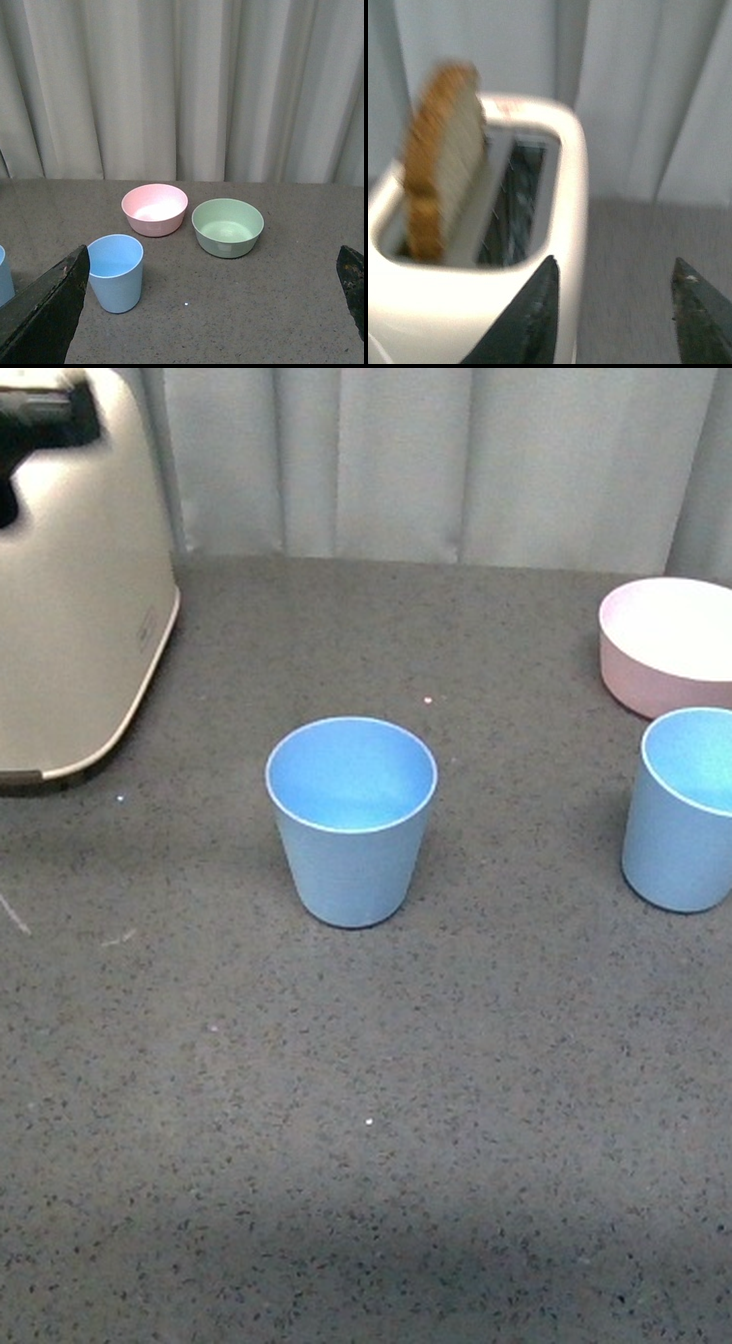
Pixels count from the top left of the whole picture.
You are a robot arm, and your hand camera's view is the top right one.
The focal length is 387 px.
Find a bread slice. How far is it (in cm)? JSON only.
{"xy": [441, 156], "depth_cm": 16.8}
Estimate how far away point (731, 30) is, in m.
0.35
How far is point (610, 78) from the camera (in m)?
0.39
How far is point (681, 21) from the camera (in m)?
0.37
